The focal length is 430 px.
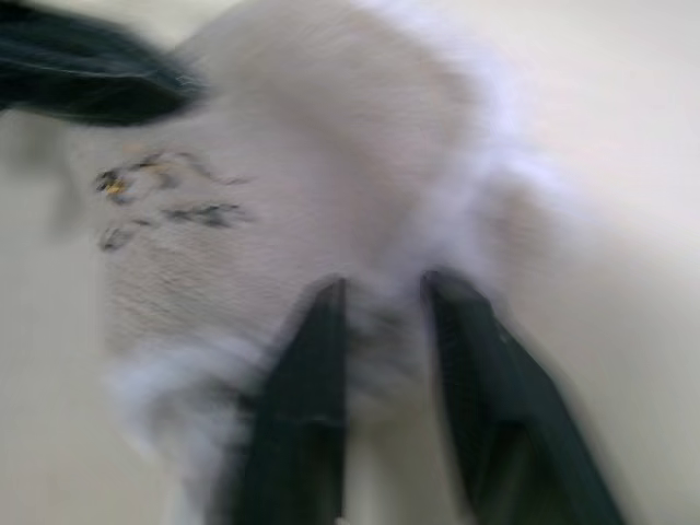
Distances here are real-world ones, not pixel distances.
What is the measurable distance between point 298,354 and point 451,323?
0.090 ft

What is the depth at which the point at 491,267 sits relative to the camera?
0.099 metres

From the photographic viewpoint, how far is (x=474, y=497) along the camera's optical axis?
70mm

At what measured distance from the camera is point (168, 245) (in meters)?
0.111

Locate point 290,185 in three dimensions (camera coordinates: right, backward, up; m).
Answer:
(-0.015, -0.119, 0.021)

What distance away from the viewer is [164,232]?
0.114 m

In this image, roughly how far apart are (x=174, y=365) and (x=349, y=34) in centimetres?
11.3

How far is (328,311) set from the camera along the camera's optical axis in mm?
80

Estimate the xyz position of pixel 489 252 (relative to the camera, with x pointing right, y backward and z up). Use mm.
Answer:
(34, -100, 2)

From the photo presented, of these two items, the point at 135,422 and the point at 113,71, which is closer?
the point at 135,422

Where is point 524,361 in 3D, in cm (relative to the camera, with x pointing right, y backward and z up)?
(2.9, -6.9, -1.6)

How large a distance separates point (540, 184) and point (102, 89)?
12.9cm

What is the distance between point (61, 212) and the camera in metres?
0.139

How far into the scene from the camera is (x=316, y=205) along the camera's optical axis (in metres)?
0.113

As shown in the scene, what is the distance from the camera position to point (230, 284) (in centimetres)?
10.3

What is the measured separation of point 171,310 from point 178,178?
1.76 inches

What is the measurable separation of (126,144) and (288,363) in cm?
10.3

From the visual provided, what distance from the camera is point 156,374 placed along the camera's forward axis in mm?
90

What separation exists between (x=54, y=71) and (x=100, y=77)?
12 millimetres
